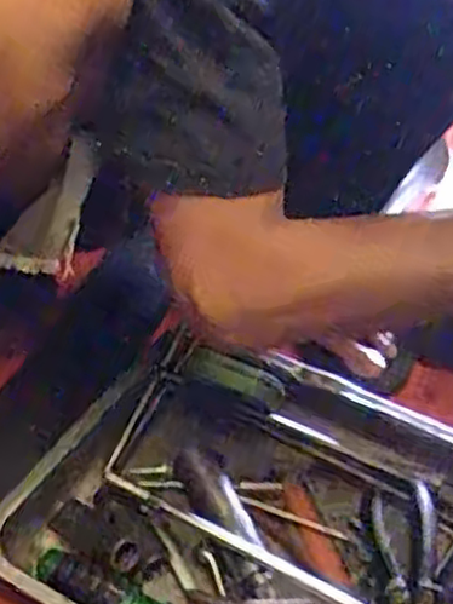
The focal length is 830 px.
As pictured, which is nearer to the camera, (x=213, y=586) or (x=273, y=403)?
(x=213, y=586)

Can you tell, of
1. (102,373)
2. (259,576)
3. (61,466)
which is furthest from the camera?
(102,373)

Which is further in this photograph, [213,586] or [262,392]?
[262,392]

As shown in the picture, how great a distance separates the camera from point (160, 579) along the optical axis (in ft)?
1.969

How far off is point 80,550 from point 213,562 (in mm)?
99

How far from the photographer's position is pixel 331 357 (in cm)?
77.1

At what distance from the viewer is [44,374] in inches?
30.04

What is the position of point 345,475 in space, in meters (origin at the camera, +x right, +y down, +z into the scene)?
(0.100, 0.145, 0.682)

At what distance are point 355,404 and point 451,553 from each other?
146mm

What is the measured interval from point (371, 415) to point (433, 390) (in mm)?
128

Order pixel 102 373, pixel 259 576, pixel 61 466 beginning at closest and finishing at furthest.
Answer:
1. pixel 259 576
2. pixel 61 466
3. pixel 102 373

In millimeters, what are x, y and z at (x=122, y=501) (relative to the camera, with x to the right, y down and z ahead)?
(-80, 155, 635)

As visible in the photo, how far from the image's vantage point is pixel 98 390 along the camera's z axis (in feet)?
2.488

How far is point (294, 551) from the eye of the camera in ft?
2.133

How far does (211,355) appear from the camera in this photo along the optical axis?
72.4 centimetres

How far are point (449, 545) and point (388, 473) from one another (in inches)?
2.94

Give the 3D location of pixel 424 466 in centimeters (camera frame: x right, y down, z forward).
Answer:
(16.5, 13.7, 67.4)

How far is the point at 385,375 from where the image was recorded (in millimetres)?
782

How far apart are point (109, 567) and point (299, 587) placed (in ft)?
0.459

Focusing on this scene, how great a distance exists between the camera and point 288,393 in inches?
28.04

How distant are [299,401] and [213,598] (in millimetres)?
188

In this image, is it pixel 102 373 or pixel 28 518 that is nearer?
pixel 28 518

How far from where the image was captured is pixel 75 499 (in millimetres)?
638
